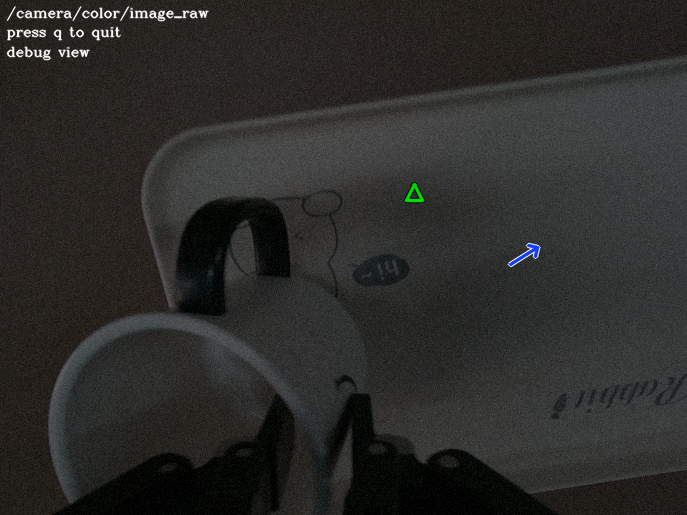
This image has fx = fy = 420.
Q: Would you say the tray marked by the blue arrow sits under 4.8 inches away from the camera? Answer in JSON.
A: {"result": false}
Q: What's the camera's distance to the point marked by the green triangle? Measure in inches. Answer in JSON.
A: {"result_in": 7.7}
